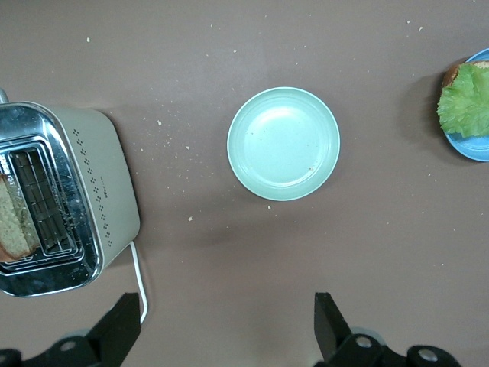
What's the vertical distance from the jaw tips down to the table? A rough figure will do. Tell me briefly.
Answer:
The drop is 395 millimetres.
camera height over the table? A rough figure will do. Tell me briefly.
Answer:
It's 544 millimetres up.
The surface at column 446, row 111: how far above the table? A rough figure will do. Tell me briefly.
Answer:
It's 53 millimetres up.
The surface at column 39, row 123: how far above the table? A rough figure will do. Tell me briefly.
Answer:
It's 182 millimetres up.
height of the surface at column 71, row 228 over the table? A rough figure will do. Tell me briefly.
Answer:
It's 182 millimetres up.
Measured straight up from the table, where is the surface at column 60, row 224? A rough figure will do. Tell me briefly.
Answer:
It's 169 millimetres up.
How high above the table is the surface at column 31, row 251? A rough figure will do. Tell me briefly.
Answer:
Its height is 184 millimetres.
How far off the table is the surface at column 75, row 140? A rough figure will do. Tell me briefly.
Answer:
It's 155 millimetres up.
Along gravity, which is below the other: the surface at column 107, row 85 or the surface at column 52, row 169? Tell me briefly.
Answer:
It's the surface at column 107, row 85.
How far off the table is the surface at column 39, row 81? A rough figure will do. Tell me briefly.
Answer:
It's 0 millimetres up.
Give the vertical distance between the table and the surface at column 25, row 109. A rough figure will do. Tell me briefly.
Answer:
It's 182 millimetres up.
